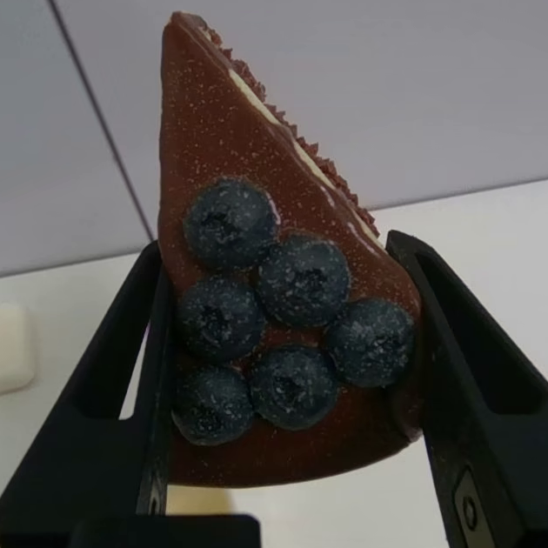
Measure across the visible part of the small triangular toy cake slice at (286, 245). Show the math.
True span ≈ 4.4 cm
Edge pixels: (162, 252), (379, 241)
Span in the image = √((379 - 162)² + (252 - 241)²) = 217 px
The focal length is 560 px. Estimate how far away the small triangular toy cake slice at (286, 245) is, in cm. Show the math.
Distance = focal length × true span / span in the image = 560 × 4.4 / 217 = 11.4 cm
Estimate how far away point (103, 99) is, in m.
0.304
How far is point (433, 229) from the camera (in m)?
0.437
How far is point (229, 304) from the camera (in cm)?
10.8
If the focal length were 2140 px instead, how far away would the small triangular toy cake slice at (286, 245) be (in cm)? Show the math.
Distance = focal length × true span / span in the image = 2140 × 4.4 / 217 = 43.4 cm
